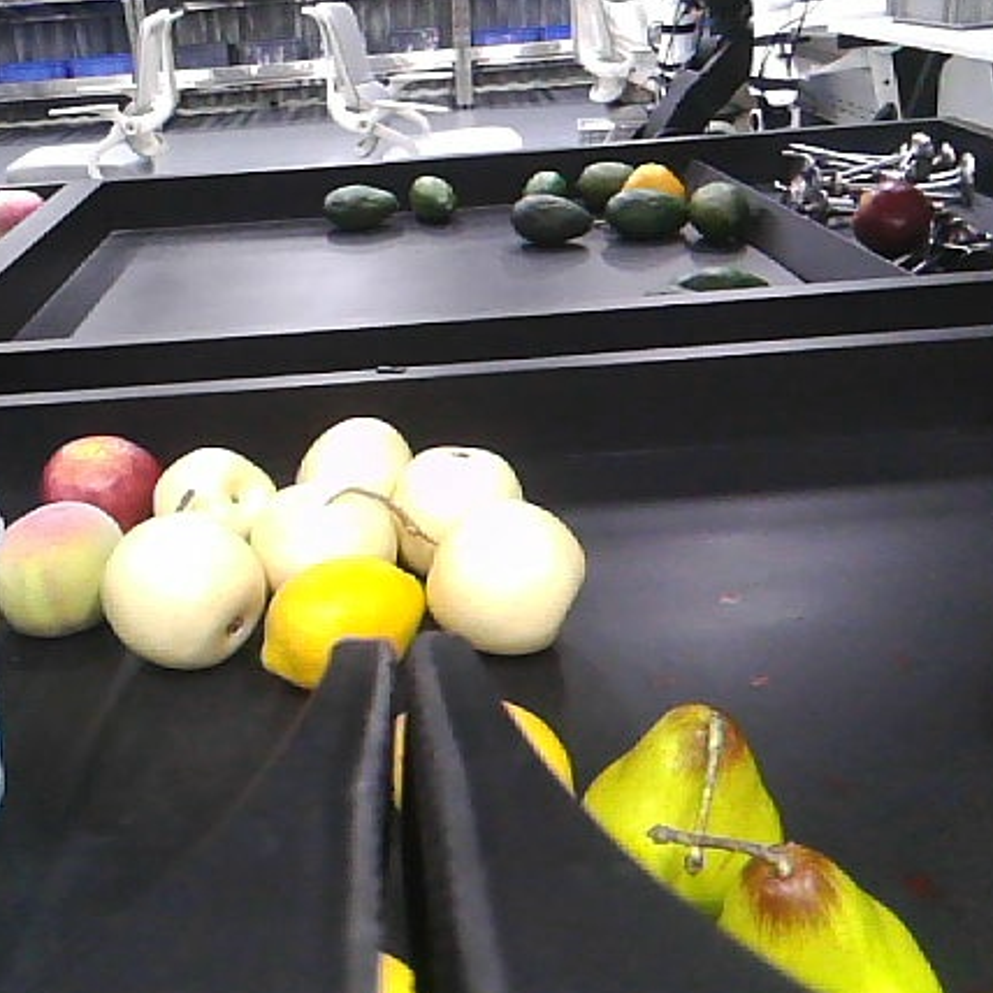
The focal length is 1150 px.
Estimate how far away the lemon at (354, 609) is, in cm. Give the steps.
Actual span ≈ 8.8 cm
Opposite edges: (263, 645), (421, 584)
Apparent span = √((421 − 263)² + (645 − 584)²) = 169 px
Distance = focal length × actual span ÷ apparent span = 1150 × 8.8 ÷ 169 = 59.9 cm
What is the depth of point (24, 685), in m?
0.625
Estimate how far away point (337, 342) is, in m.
0.918
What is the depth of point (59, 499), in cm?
72.0
